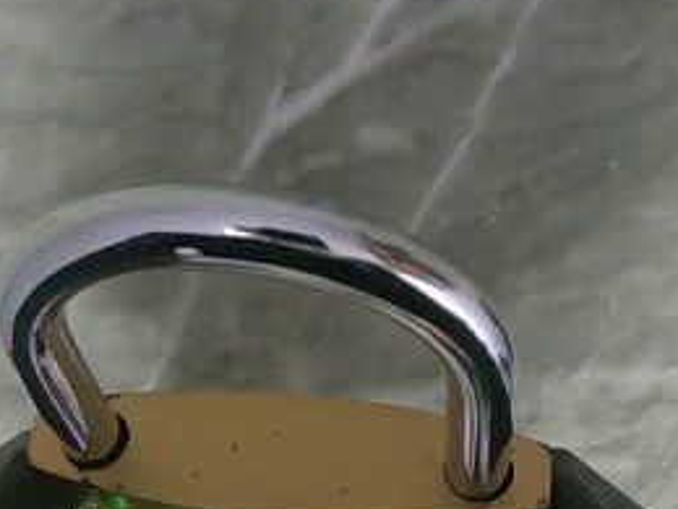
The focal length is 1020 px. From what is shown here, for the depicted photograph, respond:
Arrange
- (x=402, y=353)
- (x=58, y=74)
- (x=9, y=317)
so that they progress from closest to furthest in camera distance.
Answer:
(x=9, y=317), (x=58, y=74), (x=402, y=353)

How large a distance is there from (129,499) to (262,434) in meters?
0.019

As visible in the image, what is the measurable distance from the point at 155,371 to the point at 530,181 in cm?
7.2

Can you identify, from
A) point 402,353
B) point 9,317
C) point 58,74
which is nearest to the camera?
point 9,317

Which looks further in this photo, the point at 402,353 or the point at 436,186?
the point at 402,353

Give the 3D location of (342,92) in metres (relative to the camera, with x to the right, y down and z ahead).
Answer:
(0.001, -0.023, 0.149)

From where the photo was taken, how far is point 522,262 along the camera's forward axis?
17.3 cm

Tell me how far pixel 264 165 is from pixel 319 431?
0.146ft

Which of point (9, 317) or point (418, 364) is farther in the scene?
point (418, 364)

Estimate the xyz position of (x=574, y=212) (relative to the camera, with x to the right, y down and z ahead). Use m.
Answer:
(0.038, -0.007, 0.167)

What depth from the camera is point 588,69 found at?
0.151 metres

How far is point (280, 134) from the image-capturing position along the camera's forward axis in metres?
0.152

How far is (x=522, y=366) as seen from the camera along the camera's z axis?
0.188 meters

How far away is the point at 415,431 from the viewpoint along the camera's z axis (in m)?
0.130

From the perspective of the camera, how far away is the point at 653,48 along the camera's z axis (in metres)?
0.150

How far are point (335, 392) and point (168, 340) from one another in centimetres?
3.3

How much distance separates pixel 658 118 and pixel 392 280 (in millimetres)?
77

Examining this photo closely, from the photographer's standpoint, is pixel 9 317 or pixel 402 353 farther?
pixel 402 353

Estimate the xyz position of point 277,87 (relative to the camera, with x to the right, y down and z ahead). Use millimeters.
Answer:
(-9, -23, 147)

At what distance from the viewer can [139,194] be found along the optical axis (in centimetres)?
10.3

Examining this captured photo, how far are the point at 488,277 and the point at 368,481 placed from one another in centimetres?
5.8

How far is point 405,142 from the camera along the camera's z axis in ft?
0.510

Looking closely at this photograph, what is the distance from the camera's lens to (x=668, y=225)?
0.562 ft
